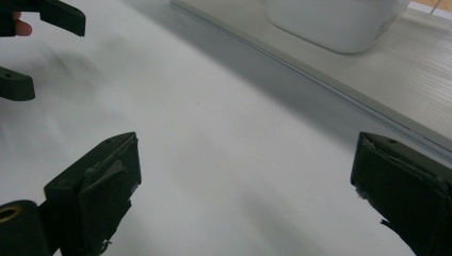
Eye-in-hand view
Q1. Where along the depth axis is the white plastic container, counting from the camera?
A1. Approx. 19.9cm

